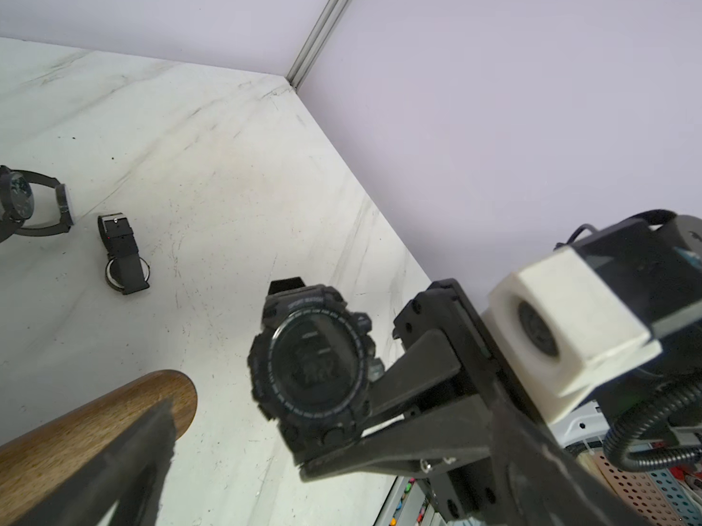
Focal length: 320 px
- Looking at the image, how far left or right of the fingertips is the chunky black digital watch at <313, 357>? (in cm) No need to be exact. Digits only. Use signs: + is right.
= -1
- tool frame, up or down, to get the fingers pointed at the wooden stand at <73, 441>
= down
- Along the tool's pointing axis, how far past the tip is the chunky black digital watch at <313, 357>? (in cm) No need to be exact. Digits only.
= 3
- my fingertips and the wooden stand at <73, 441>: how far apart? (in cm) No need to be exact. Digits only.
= 20
